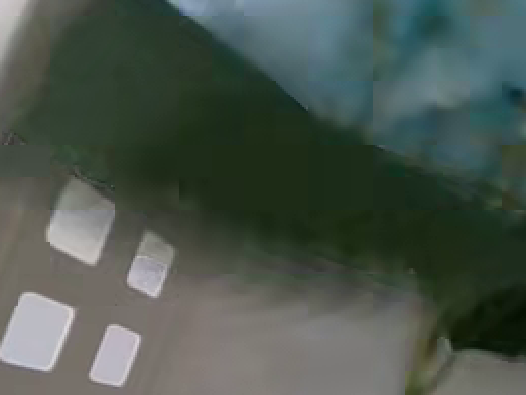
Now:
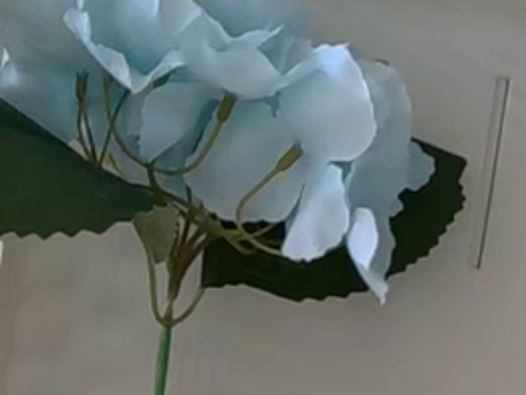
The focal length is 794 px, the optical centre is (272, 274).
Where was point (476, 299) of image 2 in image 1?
out of view
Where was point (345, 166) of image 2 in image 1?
out of view
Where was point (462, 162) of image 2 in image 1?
out of view
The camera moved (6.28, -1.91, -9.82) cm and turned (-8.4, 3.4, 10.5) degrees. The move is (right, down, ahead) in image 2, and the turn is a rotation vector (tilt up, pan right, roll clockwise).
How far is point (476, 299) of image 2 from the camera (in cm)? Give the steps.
Same point in image 1: out of view, so can't triangulate
Estimated depth ≈ 30.3 cm
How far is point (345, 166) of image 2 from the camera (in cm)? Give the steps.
Same point in image 1: out of view, so can't triangulate
Estimated depth ≈ 22.5 cm
